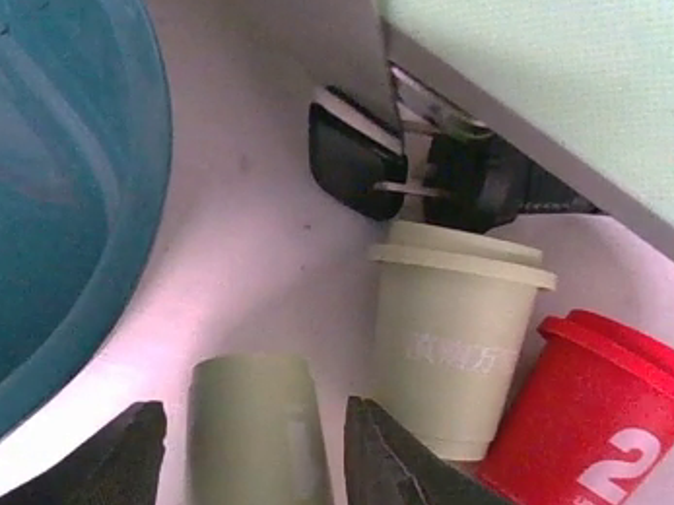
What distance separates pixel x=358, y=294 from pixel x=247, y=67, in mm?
roughly 57 mm
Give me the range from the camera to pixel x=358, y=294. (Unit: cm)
roughly 17.0 cm
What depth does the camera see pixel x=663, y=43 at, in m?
roughly 0.112 m
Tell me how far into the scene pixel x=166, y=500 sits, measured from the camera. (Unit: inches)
roughly 6.1 in
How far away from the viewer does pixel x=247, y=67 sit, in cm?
roughly 17.7 cm
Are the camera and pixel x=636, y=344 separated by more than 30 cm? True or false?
false
